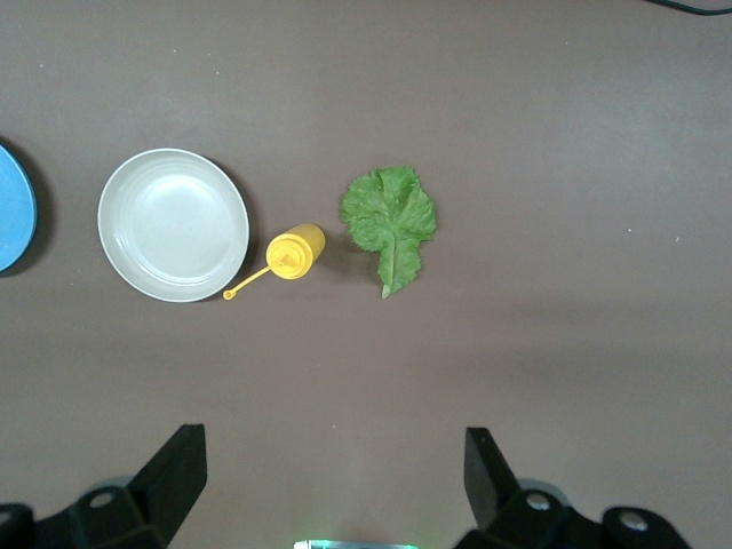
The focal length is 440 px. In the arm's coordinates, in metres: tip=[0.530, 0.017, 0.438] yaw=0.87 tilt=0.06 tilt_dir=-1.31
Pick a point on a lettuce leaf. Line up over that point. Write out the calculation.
Lettuce leaf: at (387, 211)
Spot straight below the gripper: (369, 266)
Offset right in the picture ≈ 0.024 m
Offset up in the picture ≈ 0.074 m
Picture right, in the arm's axes = (cos(yaw), sin(yaw)) = (cos(0.87), sin(0.87)) = (0.645, 0.764)
Picture up, in the arm's axes = (-sin(yaw), cos(yaw)) = (-0.764, 0.645)
Move = offset right * picture right + offset up * picture up = 0.024 * (0.645, 0.764) + 0.074 * (-0.764, 0.645) = (-0.041, 0.066) m
Target = tip + move = (0.530, 0.017) + (-0.041, 0.066) = (0.489, 0.083) m
Length of the move = sqrt((-0.041)^2 + 0.066^2) = 0.078 m
Lined up already (within 0.02 m)? 0.078 >= 0.02, so no
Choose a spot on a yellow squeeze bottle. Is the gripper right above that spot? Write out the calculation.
Yellow squeeze bottle: at (293, 251)
Spot straight below the gripper: (369, 266)
Offset right in the picture ≈ -0.071 m
Offset up in the picture ≈ 0.039 m
Picture right, in the arm's axes = (cos(yaw), sin(yaw)) = (cos(0.87), sin(0.87)) = (0.645, 0.764)
Picture up, in the arm's axes = (-sin(yaw), cos(yaw)) = (-0.764, 0.645)
Move = offset right * picture right + offset up * picture up = -0.071 * (0.645, 0.764) + 0.039 * (-0.764, 0.645) = (-0.076, -0.029) m
Target = tip + move = (0.530, 0.017) + (-0.076, -0.029) = (0.454, -0.012) m
Length of the move = sqrt((-0.076)^2 + (-0.029)^2) = 0.081 m
Lined up (within 0.02 m)? 0.081 >= 0.02, so no
